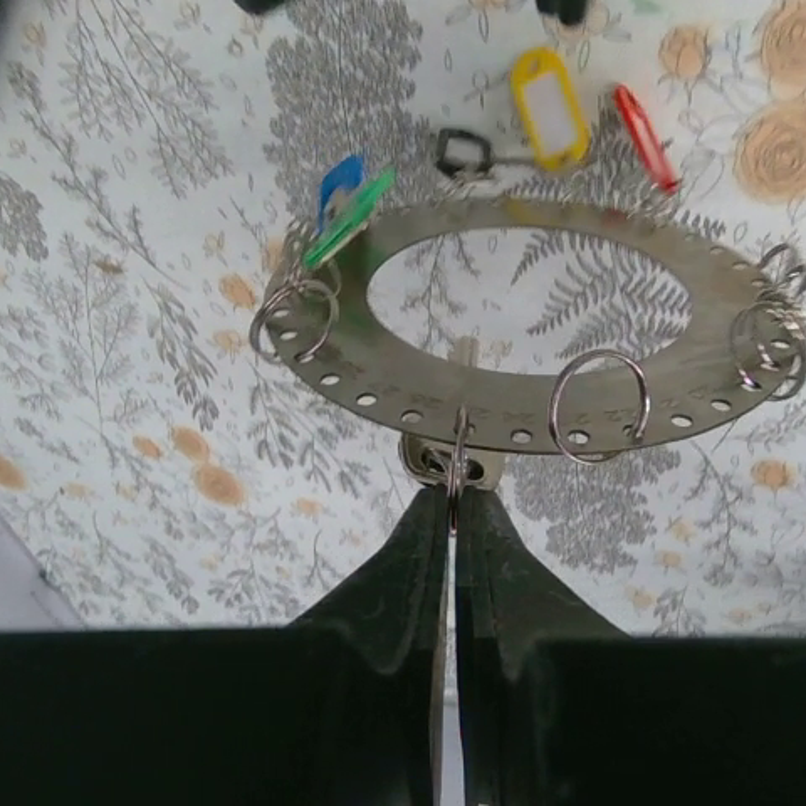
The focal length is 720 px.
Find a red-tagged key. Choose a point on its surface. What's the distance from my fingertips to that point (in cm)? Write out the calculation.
Where the fingertips would meet: at (462, 501), depth: about 14.9 cm
Red-tagged key: at (640, 130), depth: about 28.0 cm
Ahead = object depth - fingertip depth = 28.0 - 14.9 = 13.1 cm
Right of the fingertips: about 6.7 cm
Down from the fingertips: about -12.8 cm
Total distance = sqrt(ahead^2 + right^2 + down^2) = sqrt(13.1^2 + 6.7^2 + (-12.8)^2) = 19.5 cm
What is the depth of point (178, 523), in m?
0.554
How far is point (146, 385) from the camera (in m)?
0.462
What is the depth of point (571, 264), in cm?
33.6
